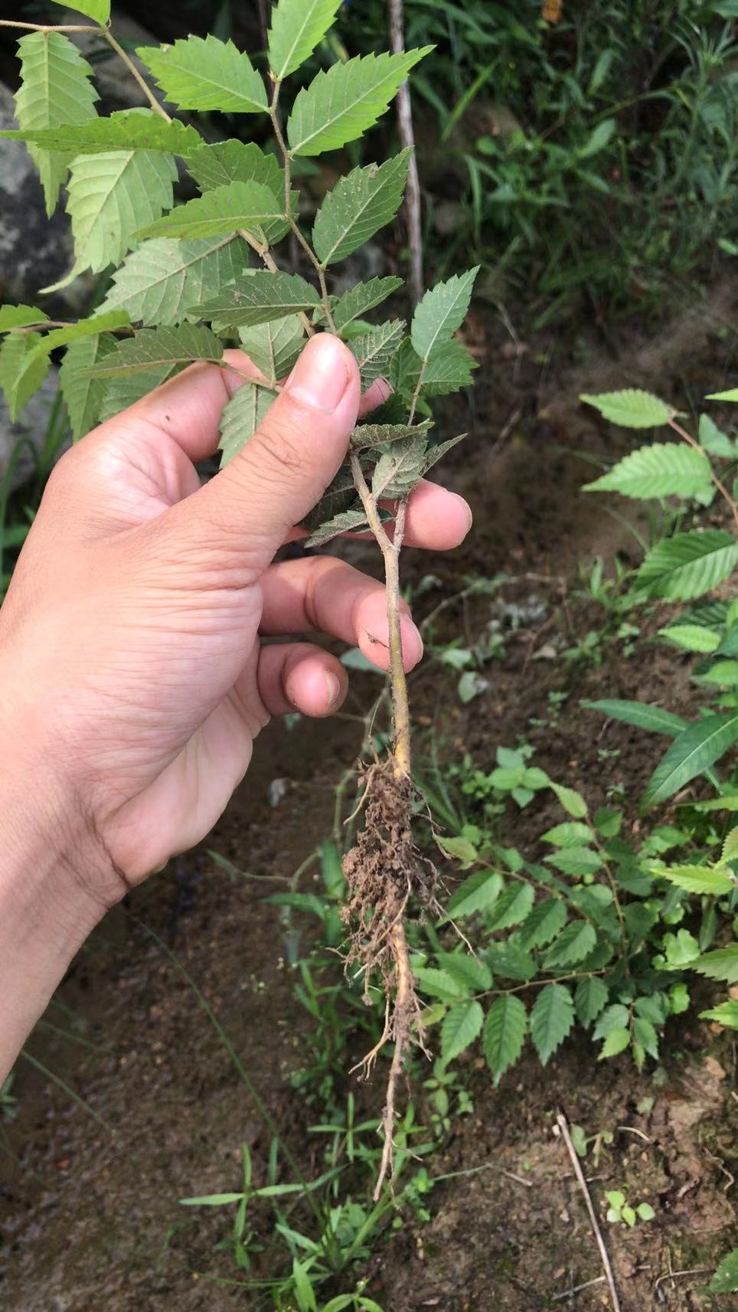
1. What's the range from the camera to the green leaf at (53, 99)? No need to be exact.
about 331mm
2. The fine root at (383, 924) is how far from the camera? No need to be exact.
about 337mm
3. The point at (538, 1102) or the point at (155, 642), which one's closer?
the point at (155, 642)
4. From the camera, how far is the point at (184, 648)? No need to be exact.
about 356mm
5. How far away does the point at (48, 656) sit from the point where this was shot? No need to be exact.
about 358mm
